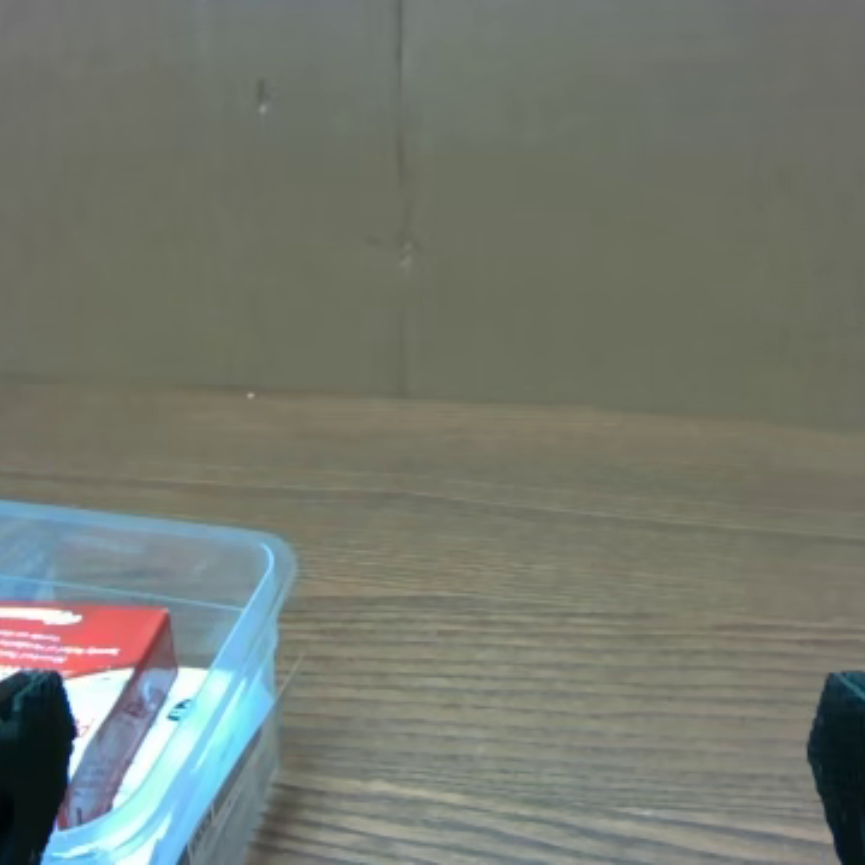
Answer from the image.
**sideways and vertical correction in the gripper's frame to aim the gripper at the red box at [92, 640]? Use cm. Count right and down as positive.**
[-12.0, 11.0]

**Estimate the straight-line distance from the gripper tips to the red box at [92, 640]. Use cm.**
21.7

